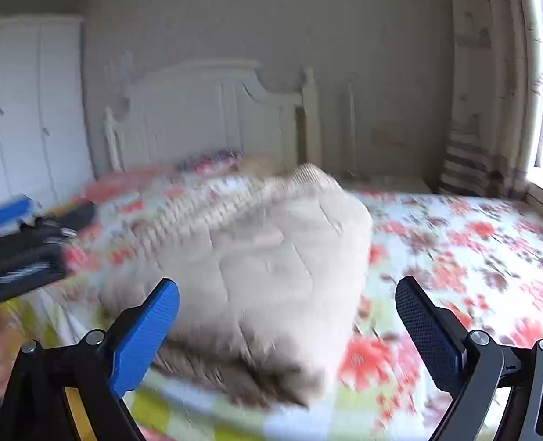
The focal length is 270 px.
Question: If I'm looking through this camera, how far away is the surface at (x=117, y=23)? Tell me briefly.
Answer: Roughly 140.0 cm from the viewpoint.

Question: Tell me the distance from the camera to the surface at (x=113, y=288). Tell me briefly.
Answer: 23.5 cm or so.

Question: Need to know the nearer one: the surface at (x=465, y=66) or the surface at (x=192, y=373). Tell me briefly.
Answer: Should be the surface at (x=192, y=373).

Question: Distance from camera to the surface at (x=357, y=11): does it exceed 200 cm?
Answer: No

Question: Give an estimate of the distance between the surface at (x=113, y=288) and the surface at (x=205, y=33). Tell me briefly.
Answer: It's about 156.3 cm.

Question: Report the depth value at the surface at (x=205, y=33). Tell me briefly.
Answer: Roughly 126.9 cm.

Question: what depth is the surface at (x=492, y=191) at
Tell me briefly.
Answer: Roughly 69.9 cm.

